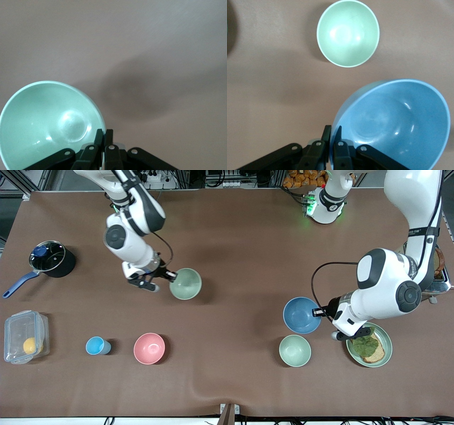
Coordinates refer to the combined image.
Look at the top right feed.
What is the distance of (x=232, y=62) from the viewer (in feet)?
1.012

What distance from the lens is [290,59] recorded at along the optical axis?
13.05 inches

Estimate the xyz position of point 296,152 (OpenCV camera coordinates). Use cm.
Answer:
(-3.5, 5.1, 10.6)

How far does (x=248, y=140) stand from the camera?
1.247 ft

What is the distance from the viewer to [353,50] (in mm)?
342

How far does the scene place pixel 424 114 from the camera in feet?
0.559

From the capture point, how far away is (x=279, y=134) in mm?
392

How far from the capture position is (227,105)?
0.337 metres

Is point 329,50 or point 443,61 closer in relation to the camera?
point 329,50

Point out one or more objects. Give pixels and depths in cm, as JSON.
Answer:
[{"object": "bowl", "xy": [397, 124], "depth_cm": 19.2}]

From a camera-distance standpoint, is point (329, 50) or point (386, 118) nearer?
point (386, 118)

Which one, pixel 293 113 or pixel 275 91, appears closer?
pixel 275 91

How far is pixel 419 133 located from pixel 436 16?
35.2cm

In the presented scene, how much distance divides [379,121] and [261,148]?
1.230 feet

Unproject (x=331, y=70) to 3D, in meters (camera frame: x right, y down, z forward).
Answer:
(-0.027, -0.042, 0.361)

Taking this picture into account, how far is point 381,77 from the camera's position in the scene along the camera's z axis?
396 mm

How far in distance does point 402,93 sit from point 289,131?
341mm

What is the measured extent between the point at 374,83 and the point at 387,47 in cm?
26.7
